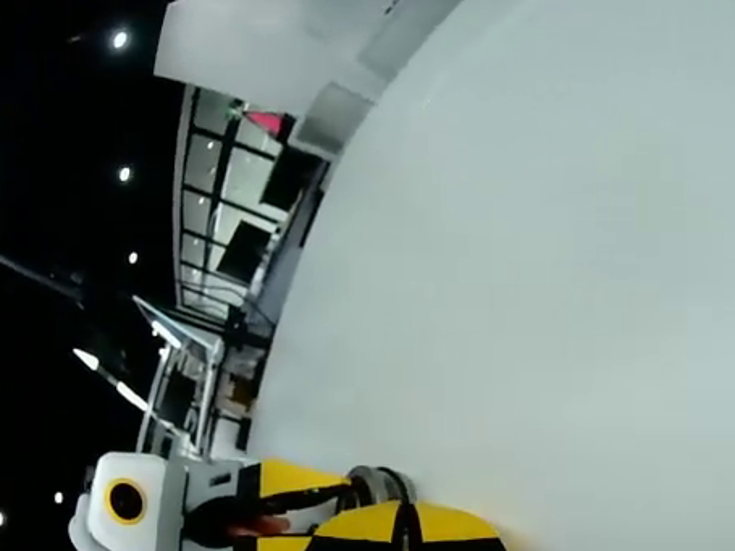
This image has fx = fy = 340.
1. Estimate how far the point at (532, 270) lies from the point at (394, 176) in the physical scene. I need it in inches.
As the crow flies, the point at (394, 176) to the point at (532, 270) is 10.3 inches.
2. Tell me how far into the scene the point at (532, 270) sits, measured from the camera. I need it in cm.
The z-distance from the camera to the point at (532, 270) is 11.8 centimetres.
